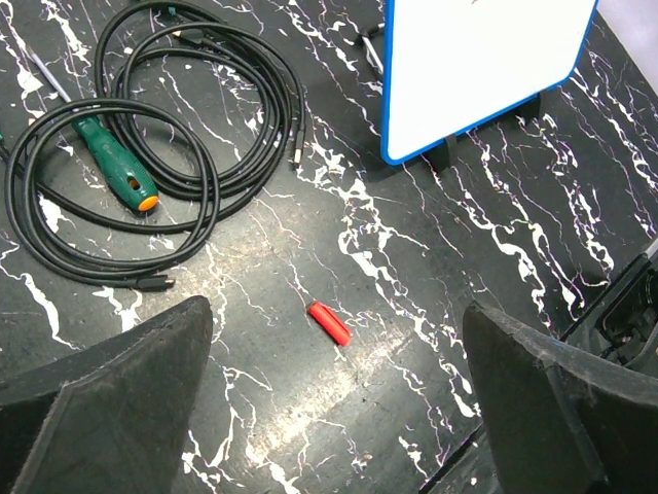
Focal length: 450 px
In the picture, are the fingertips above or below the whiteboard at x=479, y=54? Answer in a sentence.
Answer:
The fingertips appear below the whiteboard at x=479, y=54 in the picture.
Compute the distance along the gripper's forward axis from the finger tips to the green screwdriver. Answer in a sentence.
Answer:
Measured along the approach axis, the fingertips are short of the green screwdriver by 6.5 inches.
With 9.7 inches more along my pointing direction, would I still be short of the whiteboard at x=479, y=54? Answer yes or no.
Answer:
Yes.
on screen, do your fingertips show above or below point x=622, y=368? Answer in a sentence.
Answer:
The fingertips appear above point x=622, y=368 in the picture.
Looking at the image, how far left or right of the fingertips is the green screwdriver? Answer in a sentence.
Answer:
The side offset from the fingertips to the green screwdriver works out to 6.1 inches to the left.
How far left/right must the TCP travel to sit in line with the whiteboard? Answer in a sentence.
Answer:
To be in line with the whiteboard, the fingertips should slide 4.9 inches to the right.
